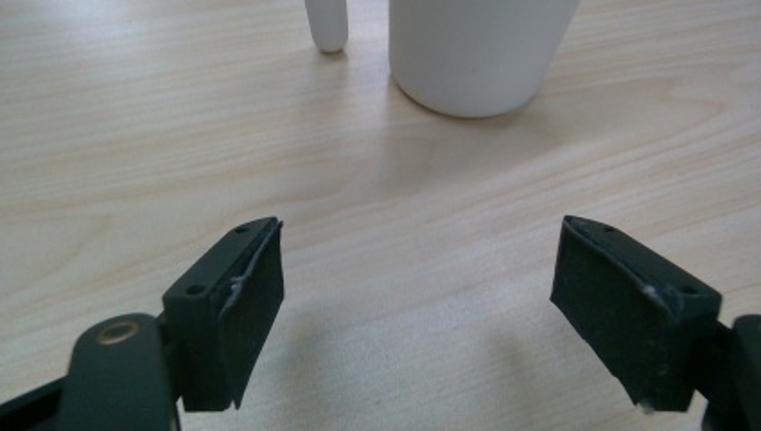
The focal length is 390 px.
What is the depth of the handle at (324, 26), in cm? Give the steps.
Actual size: about 1.6 cm
Edge pixels: (311, 26), (347, 26)
Size in the image = 347 - 311 = 36 px
Distance from the camera = focal length * actual size / size in the image = 390 * 1.6 / 36 = 17.3 cm
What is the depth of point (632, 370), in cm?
7.1
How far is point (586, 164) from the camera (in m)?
0.156
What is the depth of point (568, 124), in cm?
16.7
